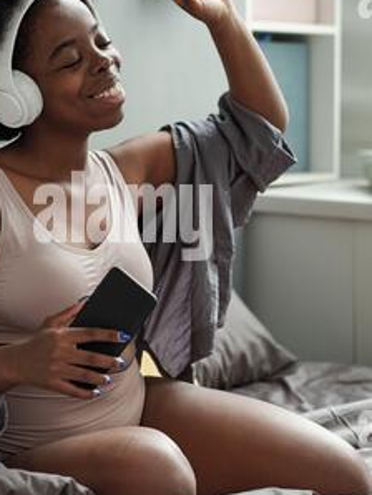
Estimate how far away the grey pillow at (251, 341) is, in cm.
270.3
